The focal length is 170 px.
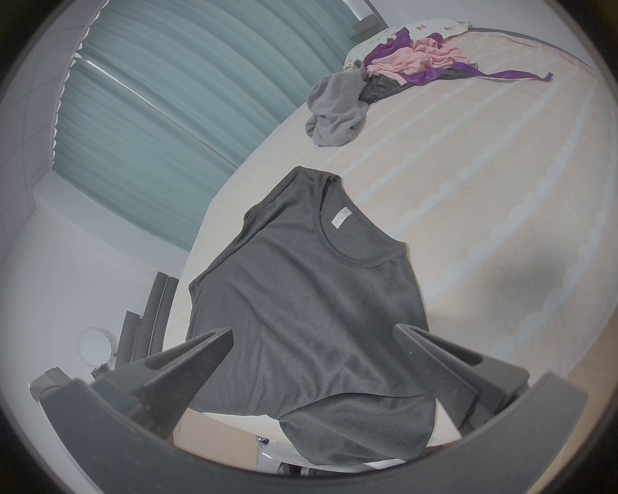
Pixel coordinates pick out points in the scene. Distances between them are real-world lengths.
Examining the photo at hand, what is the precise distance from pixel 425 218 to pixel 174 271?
2.892 m

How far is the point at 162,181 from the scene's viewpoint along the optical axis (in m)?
1.445

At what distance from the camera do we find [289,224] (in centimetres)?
31.6

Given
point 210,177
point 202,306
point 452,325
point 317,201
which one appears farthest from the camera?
point 210,177

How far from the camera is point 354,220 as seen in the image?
0.718ft

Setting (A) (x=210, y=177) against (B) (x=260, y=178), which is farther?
(A) (x=210, y=177)

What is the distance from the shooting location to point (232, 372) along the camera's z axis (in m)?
0.238

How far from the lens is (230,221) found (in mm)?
623

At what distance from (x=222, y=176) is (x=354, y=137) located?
1.658 m

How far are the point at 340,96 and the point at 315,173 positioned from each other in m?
0.198

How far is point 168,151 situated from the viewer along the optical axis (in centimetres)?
123.0

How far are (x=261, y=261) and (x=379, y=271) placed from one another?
8.89 inches

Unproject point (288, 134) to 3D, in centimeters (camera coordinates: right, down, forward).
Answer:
(-9.9, -52.9, 71.3)

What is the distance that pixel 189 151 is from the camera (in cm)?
129.3

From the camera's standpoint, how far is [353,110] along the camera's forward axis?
310mm

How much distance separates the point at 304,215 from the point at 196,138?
1664 mm

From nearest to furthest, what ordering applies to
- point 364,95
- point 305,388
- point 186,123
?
point 305,388 → point 364,95 → point 186,123

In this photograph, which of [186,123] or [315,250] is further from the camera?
[186,123]

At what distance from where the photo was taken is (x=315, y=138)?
38.8cm

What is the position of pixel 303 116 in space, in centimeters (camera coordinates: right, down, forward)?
(-2.9, -65.5, 72.7)

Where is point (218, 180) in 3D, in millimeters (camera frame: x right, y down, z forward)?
(-944, -689, 1590)

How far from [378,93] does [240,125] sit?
1363 mm

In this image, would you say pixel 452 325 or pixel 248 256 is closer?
pixel 452 325
